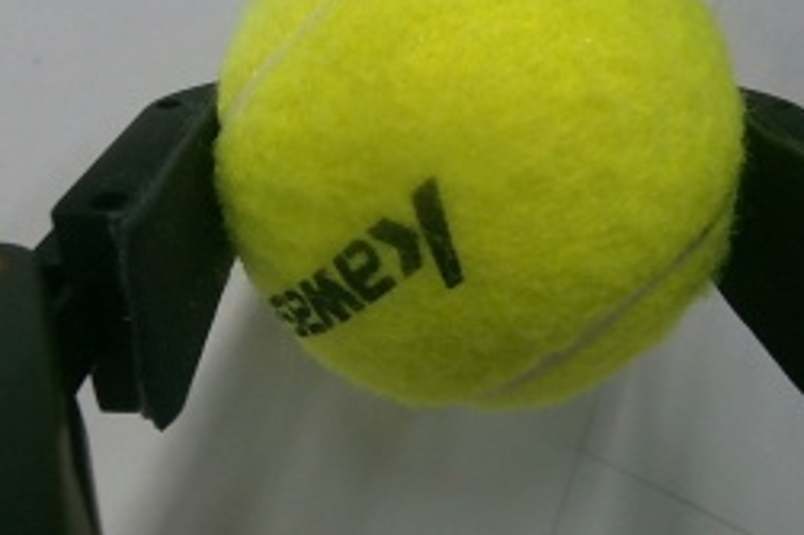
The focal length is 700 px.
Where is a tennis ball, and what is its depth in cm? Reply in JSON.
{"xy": [478, 97], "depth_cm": 7.3}
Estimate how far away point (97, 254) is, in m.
0.074
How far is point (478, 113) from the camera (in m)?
0.073
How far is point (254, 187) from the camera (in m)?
0.086
